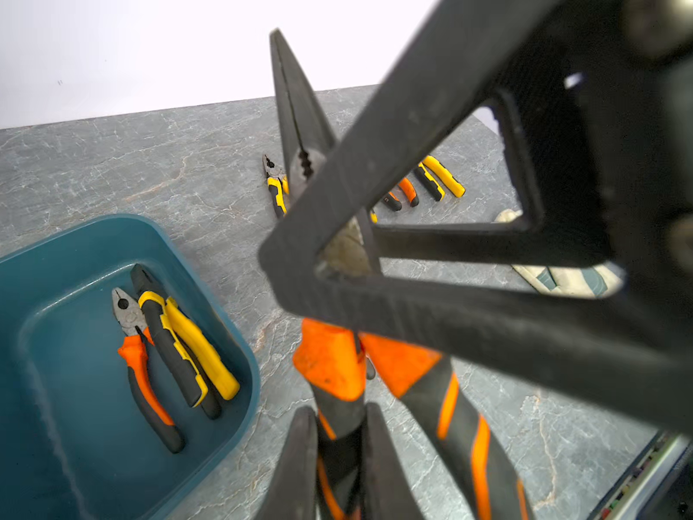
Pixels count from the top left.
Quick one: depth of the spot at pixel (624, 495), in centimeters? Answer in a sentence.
The camera is separated from the spot at pixel (624, 495) by 29.8 centimeters.
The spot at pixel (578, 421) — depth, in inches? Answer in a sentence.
The spot at pixel (578, 421) sits 12.9 inches from the camera.
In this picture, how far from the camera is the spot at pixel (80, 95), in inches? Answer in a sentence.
The camera is separated from the spot at pixel (80, 95) by 17.0 inches.
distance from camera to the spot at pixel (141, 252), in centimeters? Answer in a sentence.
The spot at pixel (141, 252) lies at roughly 30.8 centimeters from the camera.
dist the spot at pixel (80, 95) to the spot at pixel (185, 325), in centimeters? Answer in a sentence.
The direct distance between the spot at pixel (80, 95) and the spot at pixel (185, 325) works out to 43.3 centimeters.
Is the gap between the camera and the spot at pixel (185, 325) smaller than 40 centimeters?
yes
